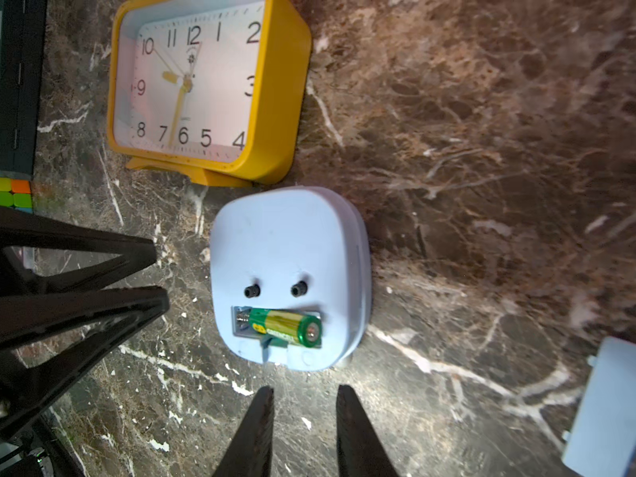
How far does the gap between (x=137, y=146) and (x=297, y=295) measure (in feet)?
0.580

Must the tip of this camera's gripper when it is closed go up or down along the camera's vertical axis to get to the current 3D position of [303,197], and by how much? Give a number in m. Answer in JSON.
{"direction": "up", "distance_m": 0.072}

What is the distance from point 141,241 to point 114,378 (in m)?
0.238

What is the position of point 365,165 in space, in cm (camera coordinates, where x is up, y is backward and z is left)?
(3.9, -15.9, -2.7)

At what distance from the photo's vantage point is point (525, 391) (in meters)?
0.130

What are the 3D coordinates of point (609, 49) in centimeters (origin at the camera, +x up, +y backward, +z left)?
(7.0, -11.6, -11.6)

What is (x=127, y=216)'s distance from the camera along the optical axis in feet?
0.857

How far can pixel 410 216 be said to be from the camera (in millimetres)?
149

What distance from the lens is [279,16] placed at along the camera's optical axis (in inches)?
5.47

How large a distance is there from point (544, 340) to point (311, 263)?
0.111m

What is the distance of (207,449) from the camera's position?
22.3 centimetres

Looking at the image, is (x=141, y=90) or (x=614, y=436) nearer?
(x=614, y=436)

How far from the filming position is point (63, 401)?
340mm

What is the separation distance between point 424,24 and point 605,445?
0.644ft

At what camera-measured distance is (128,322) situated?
0.123 m

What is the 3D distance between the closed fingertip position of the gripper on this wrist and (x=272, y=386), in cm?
11.3

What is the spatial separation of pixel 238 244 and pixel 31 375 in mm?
105

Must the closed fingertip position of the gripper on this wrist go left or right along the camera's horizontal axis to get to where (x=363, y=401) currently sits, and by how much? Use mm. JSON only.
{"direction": "right", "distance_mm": 33}

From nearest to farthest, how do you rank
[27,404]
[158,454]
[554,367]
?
[27,404]
[554,367]
[158,454]

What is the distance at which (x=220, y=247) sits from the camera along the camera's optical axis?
15.7 cm

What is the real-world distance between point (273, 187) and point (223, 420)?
18.2 centimetres

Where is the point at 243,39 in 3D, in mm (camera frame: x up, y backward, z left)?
(108, -157, 44)

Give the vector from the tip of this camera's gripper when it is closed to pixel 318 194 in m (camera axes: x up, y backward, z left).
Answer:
(0.073, -0.038, -0.005)

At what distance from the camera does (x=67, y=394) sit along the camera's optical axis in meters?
0.334

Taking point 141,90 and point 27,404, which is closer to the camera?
point 27,404

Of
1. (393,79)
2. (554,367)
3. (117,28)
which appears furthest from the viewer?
(117,28)

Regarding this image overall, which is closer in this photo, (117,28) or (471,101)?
(471,101)
